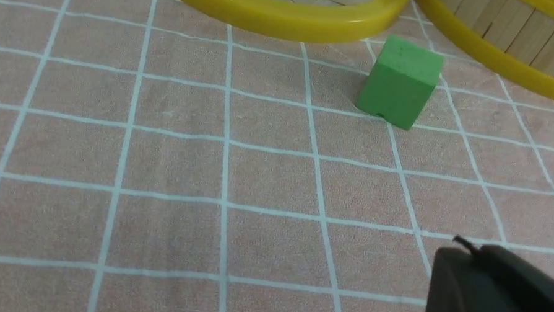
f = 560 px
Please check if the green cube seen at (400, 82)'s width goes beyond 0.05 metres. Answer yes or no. no
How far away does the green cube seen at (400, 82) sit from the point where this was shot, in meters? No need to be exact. 0.31 metres.
